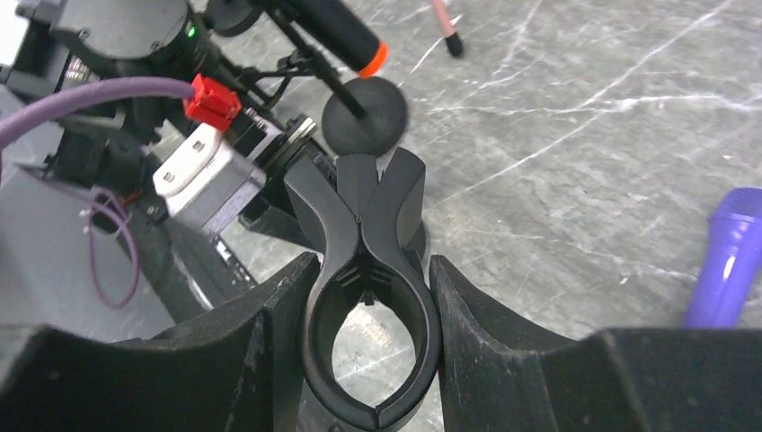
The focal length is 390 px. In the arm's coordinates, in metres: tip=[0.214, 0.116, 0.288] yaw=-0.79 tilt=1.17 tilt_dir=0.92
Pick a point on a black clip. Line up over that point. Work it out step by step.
Black clip: pixel (358, 220)
Spot straight below the gripper: (373, 263)
Error right in the image: about 0.000 m
Error up in the image: about 0.013 m
Image right, in the arm's axes = (cos(yaw), sin(yaw)) = (cos(-0.79), sin(-0.79)) = (0.704, -0.710)
Image up, in the arm's axes = (-sin(yaw), cos(yaw)) = (0.710, 0.704)
Move = error right * image right + error up * image up = 0.000 * (0.704, -0.710) + 0.013 * (0.710, 0.704) = (0.009, 0.009) m
Target = tip + move = (0.214, 0.116) + (0.009, 0.009) = (0.223, 0.125) m
Distance to move = sqrt(0.009^2 + 0.009^2) = 0.013 m
Already lined up (within 0.02 m)? 0.013 < 0.02, so yes
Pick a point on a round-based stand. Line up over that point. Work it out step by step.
Round-based stand: pixel (368, 135)
Spot straight below the gripper: (373, 263)
Error right in the image: about -0.111 m
Error up in the image: about 0.202 m
Image right, in the arm's axes = (cos(yaw), sin(yaw)) = (cos(-0.79), sin(-0.79)) = (0.704, -0.710)
Image up, in the arm's axes = (-sin(yaw), cos(yaw)) = (0.710, 0.704)
Move = error right * image right + error up * image up = -0.111 * (0.704, -0.710) + 0.202 * (0.710, 0.704) = (0.065, 0.221) m
Target = tip + move = (0.214, 0.116) + (0.065, 0.221) = (0.279, 0.337) m
Distance to move = sqrt(0.065^2 + 0.221^2) = 0.230 m
Already lined up (within 0.02 m)? 0.230 >= 0.02, so no
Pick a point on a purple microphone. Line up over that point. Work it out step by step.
Purple microphone: pixel (734, 251)
Spot straight below the gripper: (373, 263)
Error right in the image: about 0.221 m
Error up in the image: about 0.034 m
Image right, in the arm's axes = (cos(yaw), sin(yaw)) = (cos(-0.79), sin(-0.79)) = (0.704, -0.710)
Image up, in the arm's axes = (-sin(yaw), cos(yaw)) = (0.710, 0.704)
Move = error right * image right + error up * image up = 0.221 * (0.704, -0.710) + 0.034 * (0.710, 0.704) = (0.180, -0.133) m
Target = tip + move = (0.214, 0.116) + (0.180, -0.133) = (0.394, -0.017) m
Distance to move = sqrt(0.180^2 + (-0.133)^2) = 0.224 m
Already lined up (within 0.02 m)? 0.224 >= 0.02, so no
